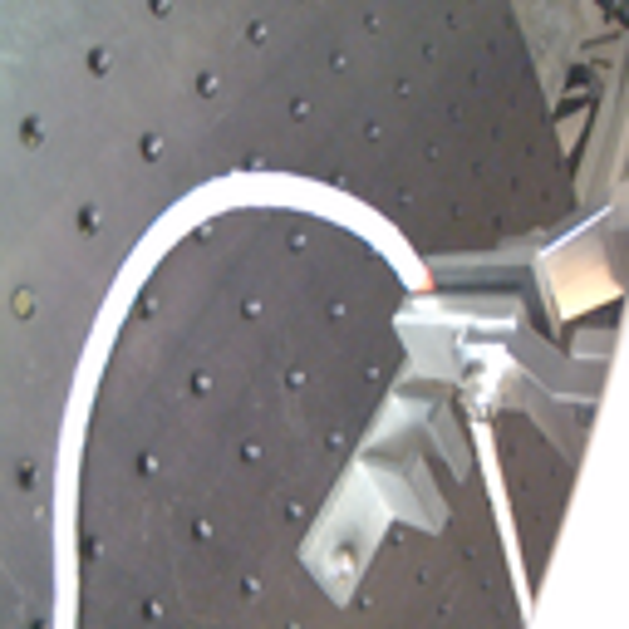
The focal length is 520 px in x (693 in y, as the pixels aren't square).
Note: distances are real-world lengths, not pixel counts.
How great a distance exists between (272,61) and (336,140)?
34mm

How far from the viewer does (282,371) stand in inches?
7.07

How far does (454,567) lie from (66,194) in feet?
0.679

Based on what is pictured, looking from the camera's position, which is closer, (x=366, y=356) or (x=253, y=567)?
(x=253, y=567)

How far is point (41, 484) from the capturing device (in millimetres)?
133

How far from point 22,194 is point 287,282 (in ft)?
0.295

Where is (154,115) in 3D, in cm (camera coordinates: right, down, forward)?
(-4.8, -4.7, 15.2)

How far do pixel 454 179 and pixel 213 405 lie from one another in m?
0.139

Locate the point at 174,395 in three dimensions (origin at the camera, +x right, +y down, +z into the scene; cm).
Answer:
(-4.2, 1.8, 15.6)

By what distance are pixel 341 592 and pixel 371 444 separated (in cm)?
4.5

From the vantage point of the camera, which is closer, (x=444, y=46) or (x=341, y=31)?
(x=341, y=31)

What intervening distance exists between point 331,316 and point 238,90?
2.82 inches

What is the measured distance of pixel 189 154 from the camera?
6.26 inches

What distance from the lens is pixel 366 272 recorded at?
0.202 metres

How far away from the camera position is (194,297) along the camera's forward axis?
0.526 ft

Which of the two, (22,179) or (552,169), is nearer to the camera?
(22,179)

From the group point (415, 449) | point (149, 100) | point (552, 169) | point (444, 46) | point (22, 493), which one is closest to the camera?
point (22, 493)

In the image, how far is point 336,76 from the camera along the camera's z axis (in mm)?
194

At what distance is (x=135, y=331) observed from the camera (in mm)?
149

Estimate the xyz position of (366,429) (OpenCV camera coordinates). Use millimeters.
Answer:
(21, 33, 201)

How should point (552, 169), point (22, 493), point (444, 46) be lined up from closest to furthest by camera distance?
point (22, 493) → point (444, 46) → point (552, 169)

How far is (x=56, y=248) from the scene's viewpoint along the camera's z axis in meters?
0.135

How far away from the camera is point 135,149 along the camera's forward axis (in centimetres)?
14.9
